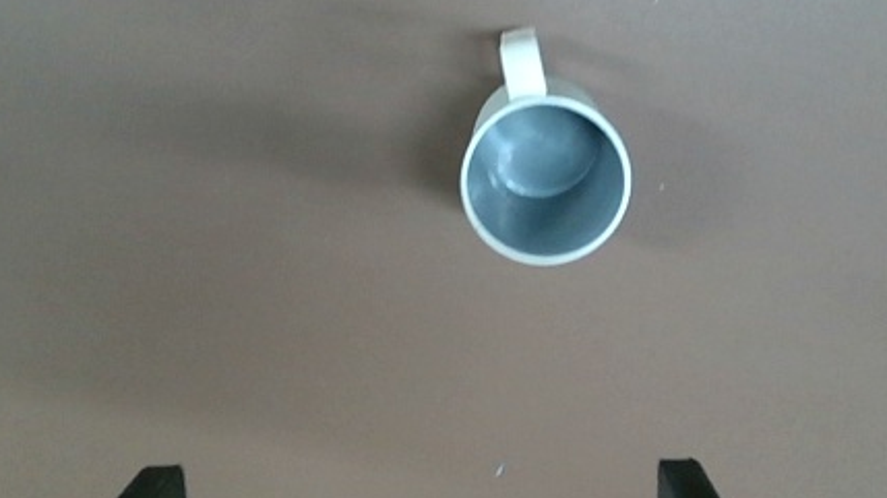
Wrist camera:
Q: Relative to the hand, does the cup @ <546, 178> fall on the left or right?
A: right
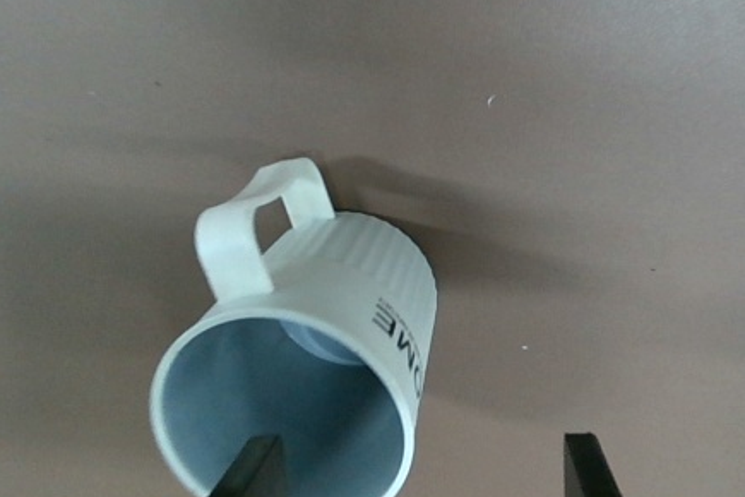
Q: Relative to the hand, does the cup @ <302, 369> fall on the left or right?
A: left
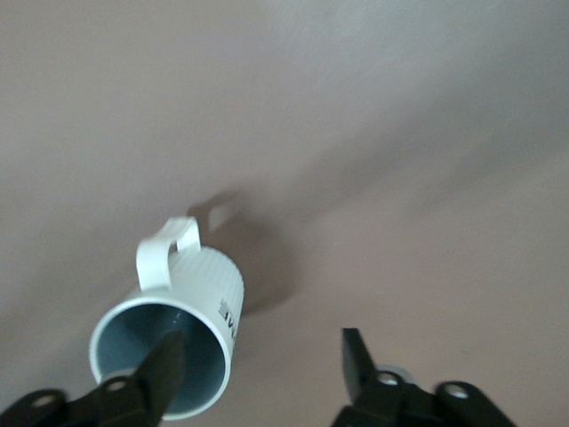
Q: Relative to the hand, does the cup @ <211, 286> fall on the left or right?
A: left
